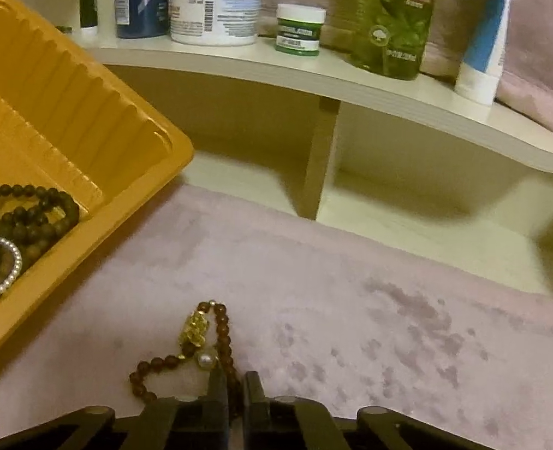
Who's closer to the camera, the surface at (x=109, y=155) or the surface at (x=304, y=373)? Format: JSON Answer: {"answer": "surface at (x=304, y=373)"}
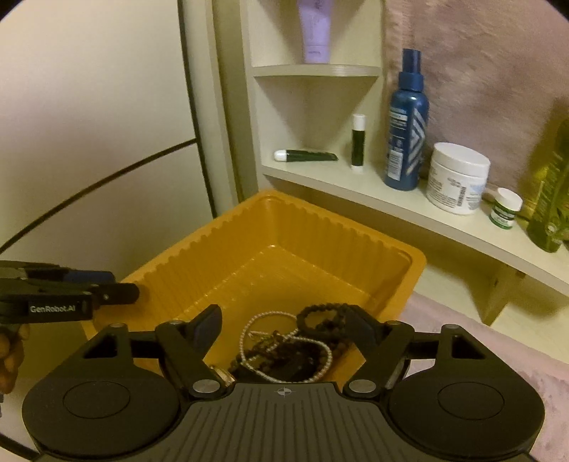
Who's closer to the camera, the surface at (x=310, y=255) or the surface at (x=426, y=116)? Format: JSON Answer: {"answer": "surface at (x=426, y=116)"}
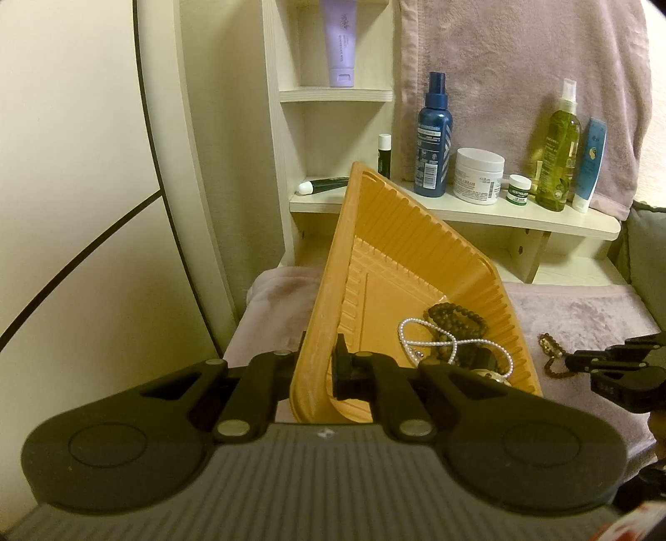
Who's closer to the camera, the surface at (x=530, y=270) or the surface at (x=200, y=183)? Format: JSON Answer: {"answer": "surface at (x=530, y=270)"}
